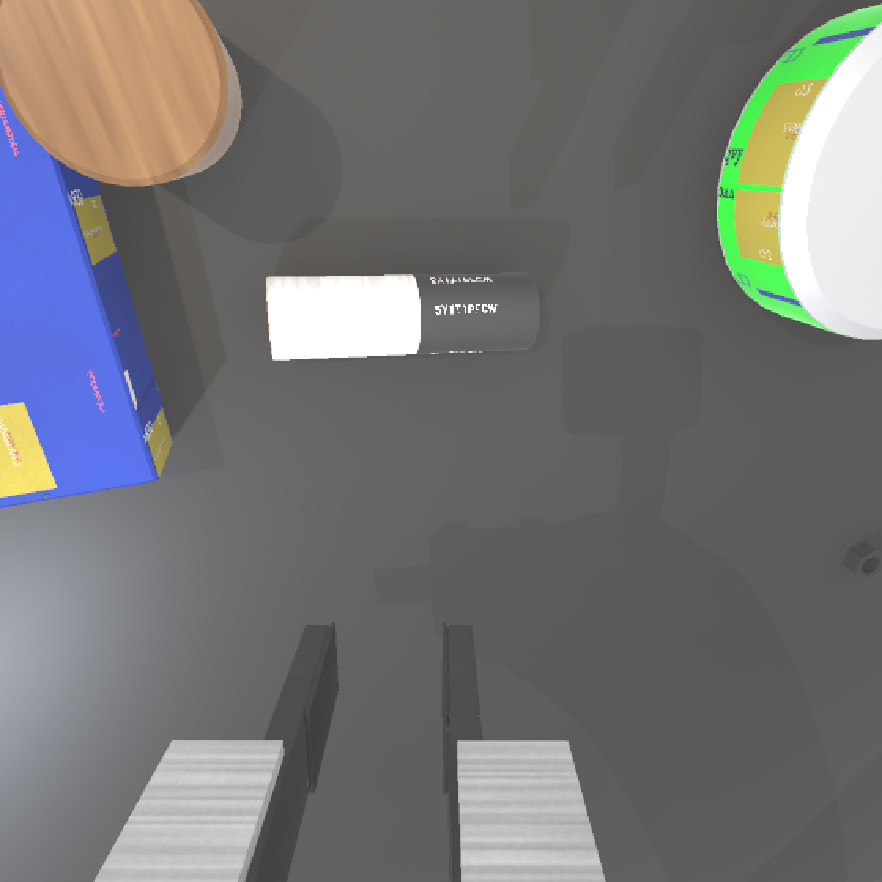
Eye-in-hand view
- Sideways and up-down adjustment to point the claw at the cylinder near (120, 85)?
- It needs 4.5 cm left and 9.9 cm up.
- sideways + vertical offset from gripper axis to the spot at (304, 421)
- 3.0 cm left and 2.5 cm up to line up with the spot at (304, 421).
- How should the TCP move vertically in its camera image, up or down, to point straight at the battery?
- Shift up.
